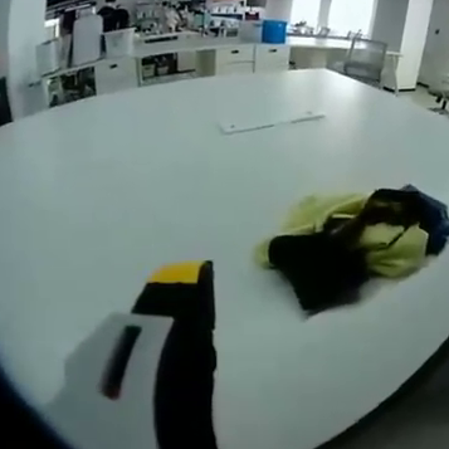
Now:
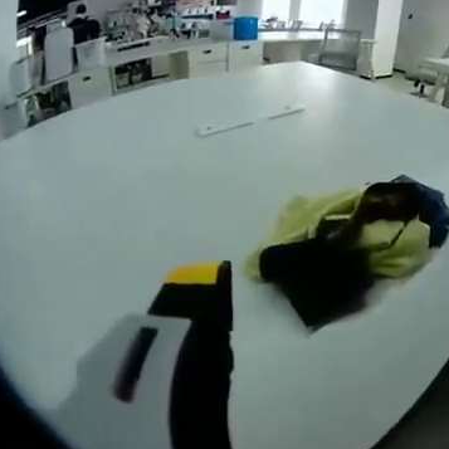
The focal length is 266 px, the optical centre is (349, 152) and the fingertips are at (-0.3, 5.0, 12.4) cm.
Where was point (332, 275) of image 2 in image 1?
[332, 267]
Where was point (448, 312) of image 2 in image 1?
[438, 313]
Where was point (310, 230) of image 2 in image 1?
[317, 225]
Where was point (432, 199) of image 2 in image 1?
[434, 209]
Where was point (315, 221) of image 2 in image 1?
[322, 218]
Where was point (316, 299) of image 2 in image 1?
[315, 288]
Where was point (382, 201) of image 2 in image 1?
[387, 207]
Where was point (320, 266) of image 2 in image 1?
[322, 258]
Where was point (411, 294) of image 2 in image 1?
[404, 294]
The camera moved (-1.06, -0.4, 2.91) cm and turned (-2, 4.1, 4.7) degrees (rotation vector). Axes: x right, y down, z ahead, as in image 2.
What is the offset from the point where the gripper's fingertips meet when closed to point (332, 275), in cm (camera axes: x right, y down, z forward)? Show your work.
Same point in image 1: (332, 267)
Lens distortion: too large to triangulate
Estimated depth ~ 24.1 cm
Right of the camera ~ -1.7 cm
Down from the camera ~ 12.0 cm
Offset = (right, down, depth) - fingertips = (-1.7, 12.0, 24.1) - (-0.3, 5.0, 12.4) = (-1.4, 7.0, 11.7) cm
Between the fingers? no
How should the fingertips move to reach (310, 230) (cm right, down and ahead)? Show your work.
Same point in image 1: (317, 225)
Lens distortion: too large to triangulate
Estimated depth ~ 26.9 cm
Right of the camera ~ -4.1 cm
Down from the camera ~ 8.2 cm
Offset = (right, down, depth) - fingertips = (-4.1, 8.2, 26.9) - (-0.3, 5.0, 12.4) = (-3.8, 3.2, 14.5) cm
Between the fingers? no
